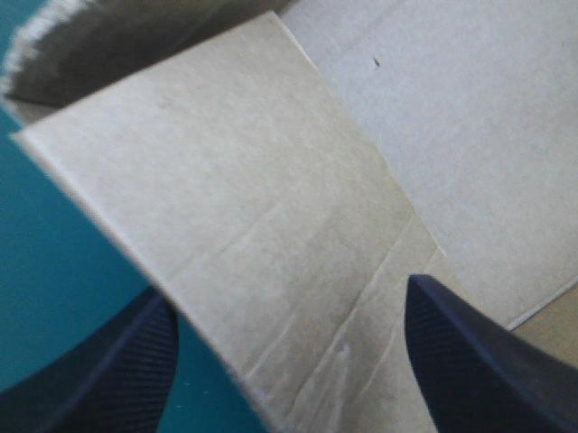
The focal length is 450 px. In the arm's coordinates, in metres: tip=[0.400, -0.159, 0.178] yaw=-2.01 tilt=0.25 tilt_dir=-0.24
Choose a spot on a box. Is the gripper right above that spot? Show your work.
Box: at (254, 207)
Spot straight below the gripper: (291, 306)
Error right in the image ≈ -0.011 m
Error up in the image ≈ 0.027 m
Image right, in the arm's axes = (cos(yaw), sin(yaw)) = (cos(-2.01), sin(-2.01)) = (-0.425, -0.905)
Image up, in the arm's axes = (-sin(yaw), cos(yaw)) = (0.905, -0.425)
Move = error right × image right + error up × image up = -0.011 × (-0.425, -0.905) + 0.027 × (0.905, -0.425) = (0.029, -0.002) m
Goal = tip + move = (0.400, -0.159) + (0.029, -0.002) = (0.429, -0.161) m
Length of the move = √(0.029² + (-0.002)²) = 0.029 m
Lined up (within 0.02 m)? 0.029 ≥ 0.02, so no
